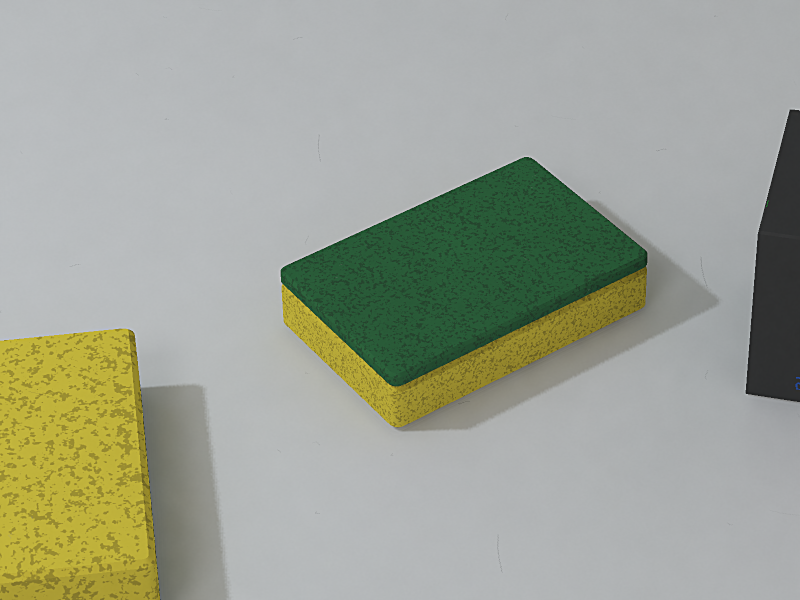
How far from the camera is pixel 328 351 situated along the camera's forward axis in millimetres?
999

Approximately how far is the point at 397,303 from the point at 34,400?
13.0cm

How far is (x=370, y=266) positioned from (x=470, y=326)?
47 mm

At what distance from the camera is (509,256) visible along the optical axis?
1.010 metres

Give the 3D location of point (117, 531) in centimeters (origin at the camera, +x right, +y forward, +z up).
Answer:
(-8.9, 90.6, -7.3)

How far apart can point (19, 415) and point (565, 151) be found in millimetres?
258

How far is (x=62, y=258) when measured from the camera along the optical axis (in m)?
1.055

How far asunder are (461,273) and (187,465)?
11.8 centimetres

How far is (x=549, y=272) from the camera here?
1.003 m

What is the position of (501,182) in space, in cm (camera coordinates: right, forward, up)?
(3.7, 104.2, 4.2)

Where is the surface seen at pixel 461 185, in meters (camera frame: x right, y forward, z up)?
(0.022, 1.041, 0.041)

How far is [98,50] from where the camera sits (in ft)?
3.785

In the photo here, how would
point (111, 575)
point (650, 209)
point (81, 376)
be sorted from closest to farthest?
point (111, 575) < point (81, 376) < point (650, 209)

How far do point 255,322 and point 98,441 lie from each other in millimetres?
107

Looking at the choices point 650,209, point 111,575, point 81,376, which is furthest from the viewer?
point 650,209

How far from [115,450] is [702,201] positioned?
26.1 centimetres

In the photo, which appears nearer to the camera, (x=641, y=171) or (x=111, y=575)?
(x=111, y=575)

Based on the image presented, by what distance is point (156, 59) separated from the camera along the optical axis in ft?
3.767

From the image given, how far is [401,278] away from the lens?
100.2 cm

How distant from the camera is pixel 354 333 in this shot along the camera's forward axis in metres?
0.981

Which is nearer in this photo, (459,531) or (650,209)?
(459,531)

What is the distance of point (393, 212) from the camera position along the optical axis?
107.1cm

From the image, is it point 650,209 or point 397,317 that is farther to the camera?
point 650,209
